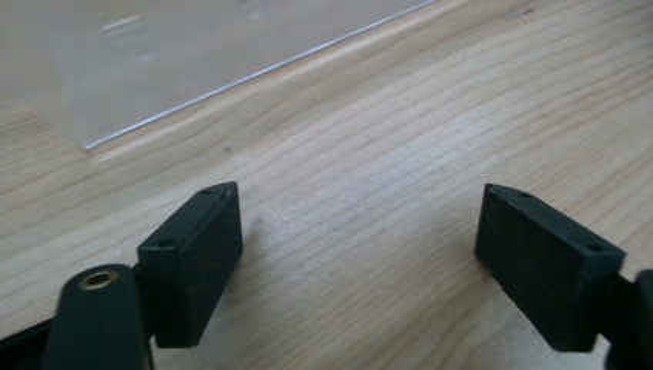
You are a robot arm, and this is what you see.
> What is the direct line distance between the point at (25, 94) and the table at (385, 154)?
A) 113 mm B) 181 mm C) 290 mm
A) 113 mm
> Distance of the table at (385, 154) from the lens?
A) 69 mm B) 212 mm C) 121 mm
C) 121 mm
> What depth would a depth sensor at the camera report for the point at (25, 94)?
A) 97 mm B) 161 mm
A) 97 mm
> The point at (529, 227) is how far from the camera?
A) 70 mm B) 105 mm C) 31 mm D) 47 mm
A) 70 mm
